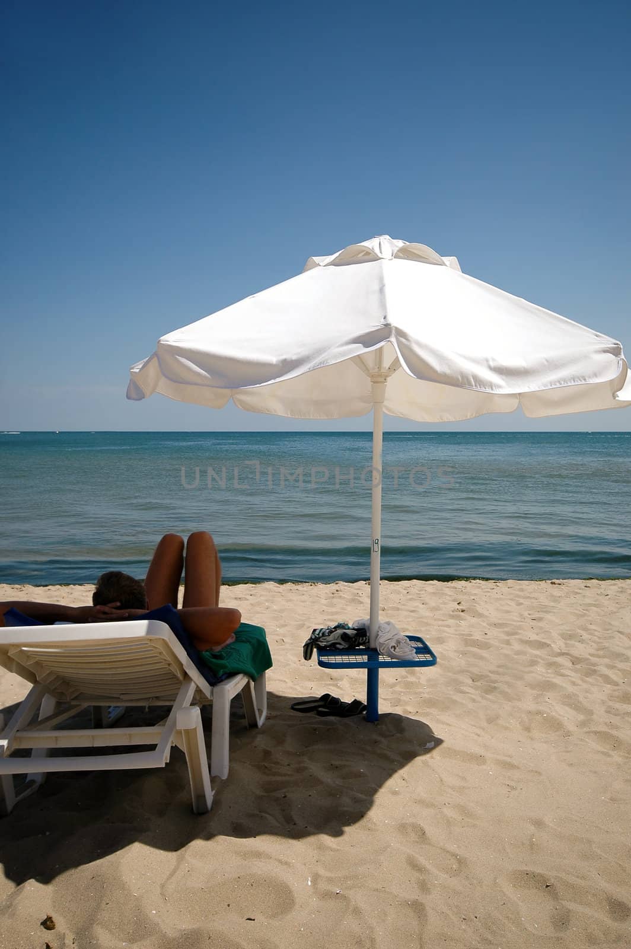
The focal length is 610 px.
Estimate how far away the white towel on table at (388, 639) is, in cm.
314.1
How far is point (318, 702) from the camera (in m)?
3.562
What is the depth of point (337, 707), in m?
3.459
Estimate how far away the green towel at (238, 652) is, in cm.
305.1
